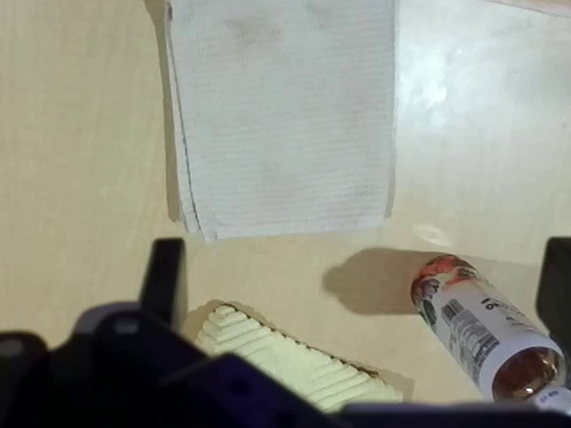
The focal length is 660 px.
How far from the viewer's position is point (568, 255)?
15.3 cm

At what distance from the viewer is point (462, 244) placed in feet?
2.031

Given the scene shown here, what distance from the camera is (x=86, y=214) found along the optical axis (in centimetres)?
54.3

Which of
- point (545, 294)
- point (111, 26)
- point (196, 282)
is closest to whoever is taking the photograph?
point (545, 294)

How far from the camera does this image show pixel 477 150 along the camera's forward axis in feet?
1.930

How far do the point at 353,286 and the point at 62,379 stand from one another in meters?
0.517

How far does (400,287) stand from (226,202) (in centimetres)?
18.7

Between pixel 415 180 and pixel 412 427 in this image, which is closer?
pixel 412 427

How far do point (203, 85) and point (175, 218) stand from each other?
0.383 feet

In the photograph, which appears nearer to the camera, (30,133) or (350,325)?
(30,133)

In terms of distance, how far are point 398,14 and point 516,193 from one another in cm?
19.9

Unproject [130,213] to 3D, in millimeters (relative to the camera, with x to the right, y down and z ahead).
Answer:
(-132, 0, 549)

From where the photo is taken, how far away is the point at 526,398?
0.471 m

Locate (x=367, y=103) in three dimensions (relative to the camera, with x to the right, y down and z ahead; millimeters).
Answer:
(68, -92, 548)

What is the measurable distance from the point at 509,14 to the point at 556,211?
0.616 ft

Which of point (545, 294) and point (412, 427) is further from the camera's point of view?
point (545, 294)

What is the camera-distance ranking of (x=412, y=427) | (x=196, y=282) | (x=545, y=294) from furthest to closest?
(x=196, y=282), (x=545, y=294), (x=412, y=427)

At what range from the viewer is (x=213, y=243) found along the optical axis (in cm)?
57.5

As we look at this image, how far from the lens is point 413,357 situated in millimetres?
654

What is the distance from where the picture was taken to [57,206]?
53.6cm

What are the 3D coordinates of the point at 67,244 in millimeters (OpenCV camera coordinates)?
(-186, 26, 549)

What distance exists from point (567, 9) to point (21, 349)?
567 millimetres

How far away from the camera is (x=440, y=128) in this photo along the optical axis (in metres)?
0.575
